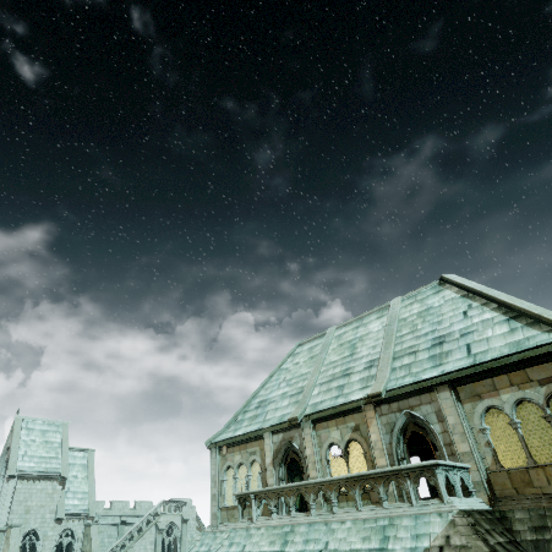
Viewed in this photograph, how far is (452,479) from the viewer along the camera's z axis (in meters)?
12.8

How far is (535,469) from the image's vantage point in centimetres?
1279

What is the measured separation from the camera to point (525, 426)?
24132 mm

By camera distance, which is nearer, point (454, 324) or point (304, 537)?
point (304, 537)

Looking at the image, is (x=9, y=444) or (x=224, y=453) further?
(x=9, y=444)

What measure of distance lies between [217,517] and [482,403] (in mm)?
14488

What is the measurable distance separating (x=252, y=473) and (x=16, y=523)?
2774 cm

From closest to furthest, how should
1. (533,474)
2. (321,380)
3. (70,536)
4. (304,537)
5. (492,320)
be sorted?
(533,474), (304,537), (492,320), (321,380), (70,536)

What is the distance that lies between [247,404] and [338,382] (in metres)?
7.19

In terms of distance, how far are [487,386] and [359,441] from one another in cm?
549

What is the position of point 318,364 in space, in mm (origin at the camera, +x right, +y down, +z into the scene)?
(2205, 4826, 22035)

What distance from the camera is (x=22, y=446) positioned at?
119 ft

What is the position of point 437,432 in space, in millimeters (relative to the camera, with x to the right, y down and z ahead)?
(5631, 5564, 14852)

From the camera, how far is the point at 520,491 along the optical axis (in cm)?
1285

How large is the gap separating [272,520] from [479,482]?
7.54 metres

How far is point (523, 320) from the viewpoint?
1512cm

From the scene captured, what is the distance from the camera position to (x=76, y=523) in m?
36.7

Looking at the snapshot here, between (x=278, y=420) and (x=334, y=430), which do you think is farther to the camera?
(x=278, y=420)

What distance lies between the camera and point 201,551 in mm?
19640

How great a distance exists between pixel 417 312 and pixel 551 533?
9908 millimetres

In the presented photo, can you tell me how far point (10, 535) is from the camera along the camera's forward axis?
31304mm

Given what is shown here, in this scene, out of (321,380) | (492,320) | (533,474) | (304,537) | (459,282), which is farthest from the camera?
(321,380)

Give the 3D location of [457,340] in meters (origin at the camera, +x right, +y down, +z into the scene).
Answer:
(7.07, 2.56, 16.50)
